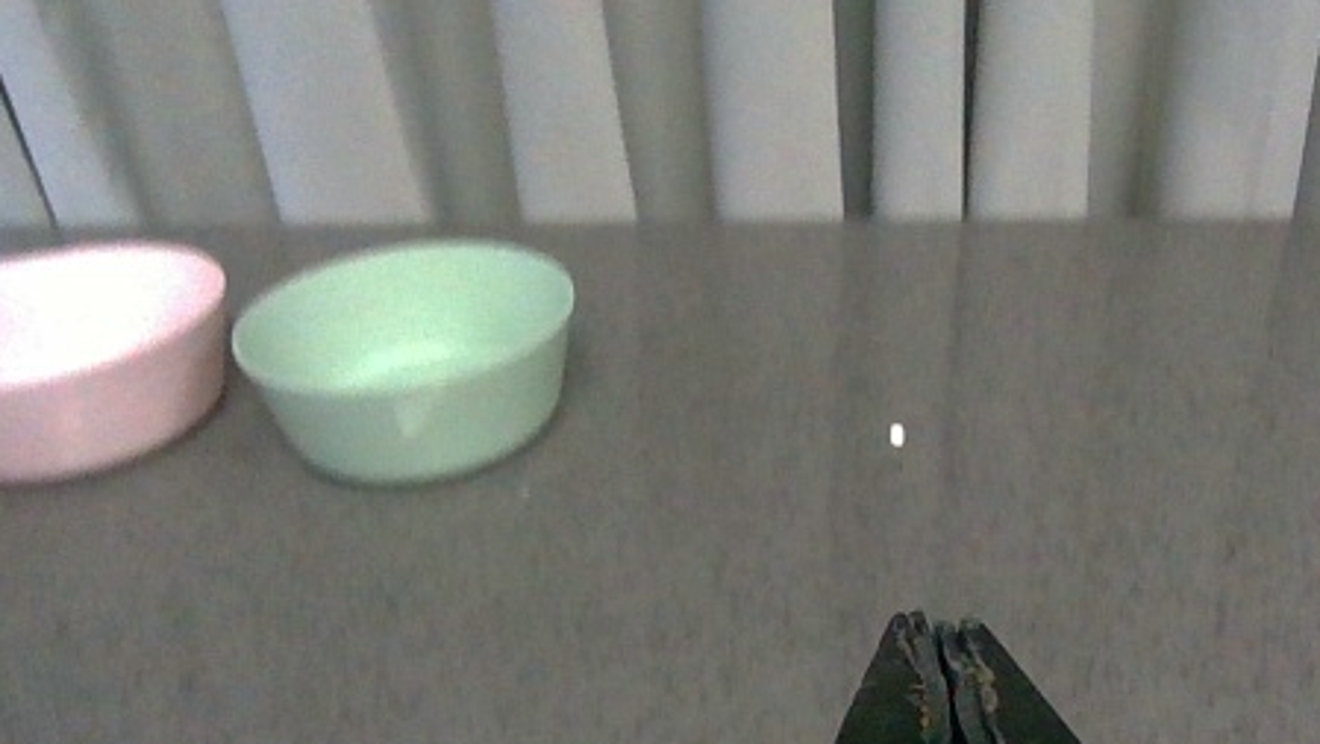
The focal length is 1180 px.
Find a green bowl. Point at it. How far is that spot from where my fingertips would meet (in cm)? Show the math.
Where the fingertips would meet: pixel (890, 642), depth ≈ 10.0 cm
Green bowl: pixel (439, 327), depth ≈ 47.8 cm
Forward = object depth − fingertip depth = 47.8 − 10.0 = 37.8 cm
Right of the fingertips ≈ -15.5 cm
Down from the fingertips ≈ -4.3 cm
Total distance = √(forward² + right² + down²) = √(37.8² + (-15.5)² + (-4.3)²) = 41.1 cm
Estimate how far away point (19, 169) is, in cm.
61.7
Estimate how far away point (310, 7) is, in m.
0.56
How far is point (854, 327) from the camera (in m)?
0.51
